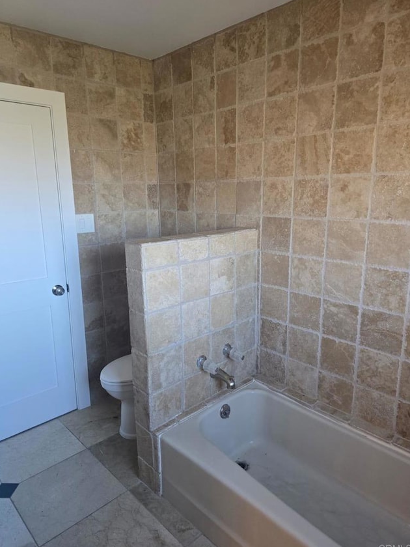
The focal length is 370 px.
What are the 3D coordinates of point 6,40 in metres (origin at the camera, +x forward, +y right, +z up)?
(1.89, -1.02, 1.19)

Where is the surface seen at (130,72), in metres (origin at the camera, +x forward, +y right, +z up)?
(2.35, -0.48, 1.28)

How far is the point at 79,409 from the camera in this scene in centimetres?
245

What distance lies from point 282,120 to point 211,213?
26.5 inches

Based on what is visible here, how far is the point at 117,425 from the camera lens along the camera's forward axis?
228 cm

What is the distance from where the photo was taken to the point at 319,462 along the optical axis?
1.79 meters

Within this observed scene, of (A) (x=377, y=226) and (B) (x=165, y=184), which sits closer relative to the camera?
(A) (x=377, y=226)

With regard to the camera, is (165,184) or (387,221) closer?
(387,221)

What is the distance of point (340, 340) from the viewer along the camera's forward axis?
1766mm

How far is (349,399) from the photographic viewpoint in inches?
70.1

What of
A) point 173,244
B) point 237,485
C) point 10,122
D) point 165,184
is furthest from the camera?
point 165,184

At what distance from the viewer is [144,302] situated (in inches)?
61.7

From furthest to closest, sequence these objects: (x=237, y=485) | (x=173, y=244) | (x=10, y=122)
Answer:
(x=10, y=122) → (x=173, y=244) → (x=237, y=485)

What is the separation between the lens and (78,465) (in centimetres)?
196

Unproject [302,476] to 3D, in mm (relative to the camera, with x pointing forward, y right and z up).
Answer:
(1802, 478, -997)

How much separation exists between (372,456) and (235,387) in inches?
28.5

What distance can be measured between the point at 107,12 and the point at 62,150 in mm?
746

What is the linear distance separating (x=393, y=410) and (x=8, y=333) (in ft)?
6.72

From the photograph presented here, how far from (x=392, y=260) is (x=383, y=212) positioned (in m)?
0.20

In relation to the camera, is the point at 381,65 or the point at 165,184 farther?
the point at 165,184

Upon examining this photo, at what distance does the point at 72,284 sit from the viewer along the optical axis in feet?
7.54

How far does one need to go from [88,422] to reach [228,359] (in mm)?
1029

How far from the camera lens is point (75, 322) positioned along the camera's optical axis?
2.35 meters
